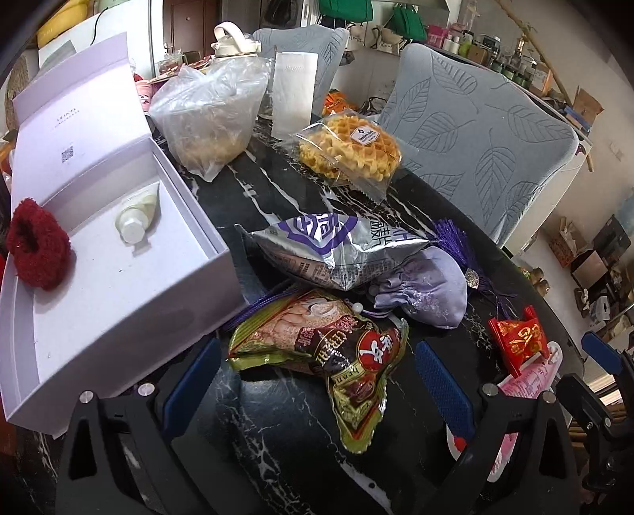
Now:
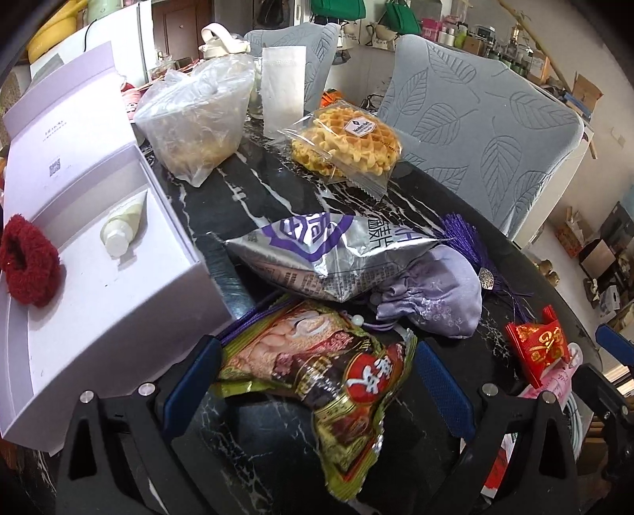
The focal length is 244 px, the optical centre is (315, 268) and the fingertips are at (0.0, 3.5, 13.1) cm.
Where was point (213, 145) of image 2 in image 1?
[227, 143]
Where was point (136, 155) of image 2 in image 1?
[150, 147]
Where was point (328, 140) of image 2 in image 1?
[335, 146]
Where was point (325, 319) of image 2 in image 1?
[333, 305]
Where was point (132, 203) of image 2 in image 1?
[146, 194]
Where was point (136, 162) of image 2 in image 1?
[150, 154]
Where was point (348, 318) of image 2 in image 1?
[350, 305]
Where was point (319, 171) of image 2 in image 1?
[324, 174]
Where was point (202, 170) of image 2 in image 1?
[214, 166]
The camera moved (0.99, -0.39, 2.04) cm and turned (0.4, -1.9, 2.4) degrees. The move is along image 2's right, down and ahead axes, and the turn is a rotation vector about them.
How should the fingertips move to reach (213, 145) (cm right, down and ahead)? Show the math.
Same point in image 1: (227, 143)
Lens distortion: too large to triangulate
Estimated depth ≈ 21.3 cm
Right of the camera ≈ -10.6 cm
Down from the camera ≈ -12.7 cm
Offset = (right, down, depth) − fingertips = (-10.6, -12.7, 21.3) − (0.0, 3.5, 13.1) = (-10.6, -16.2, 8.2) cm
Between the fingers? no
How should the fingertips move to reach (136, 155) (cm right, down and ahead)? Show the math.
Same point in image 1: (150, 147)
Lens distortion: too large to triangulate
Estimated depth ≈ 19.4 cm
Right of the camera ≈ -20.0 cm
Down from the camera ≈ -12.5 cm
Offset = (right, down, depth) − fingertips = (-20.0, -12.5, 19.4) − (0.0, 3.5, 13.1) = (-20.0, -16.0, 6.3) cm
Between the fingers? no
